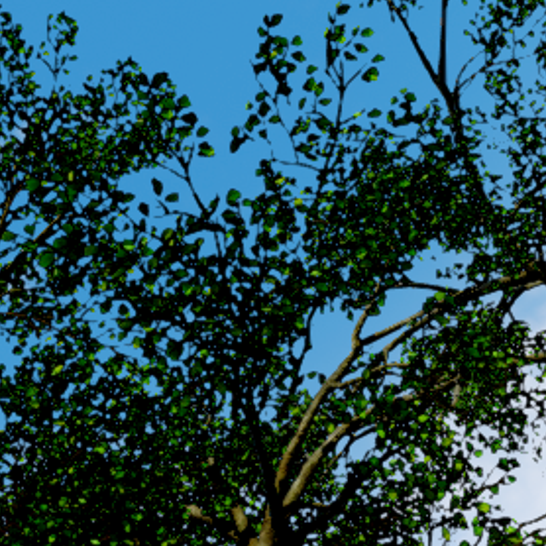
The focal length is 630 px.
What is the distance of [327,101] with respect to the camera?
662 centimetres

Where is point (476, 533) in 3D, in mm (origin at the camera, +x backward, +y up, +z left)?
(-5808, -2558, -2014)

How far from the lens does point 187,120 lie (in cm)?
532

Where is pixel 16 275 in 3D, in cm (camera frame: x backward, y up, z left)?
(-1272, -10, 465)

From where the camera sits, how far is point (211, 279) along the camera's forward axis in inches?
274

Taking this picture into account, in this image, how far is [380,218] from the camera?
20.8 ft

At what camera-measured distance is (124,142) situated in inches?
545

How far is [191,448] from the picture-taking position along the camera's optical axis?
13075 mm

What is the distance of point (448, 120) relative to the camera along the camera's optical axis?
243 inches

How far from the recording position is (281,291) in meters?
5.88

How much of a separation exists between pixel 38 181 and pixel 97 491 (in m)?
6.81

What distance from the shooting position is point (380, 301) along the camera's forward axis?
248 inches

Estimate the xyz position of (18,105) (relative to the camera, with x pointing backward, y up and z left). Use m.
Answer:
(-13.44, 3.24, 4.81)
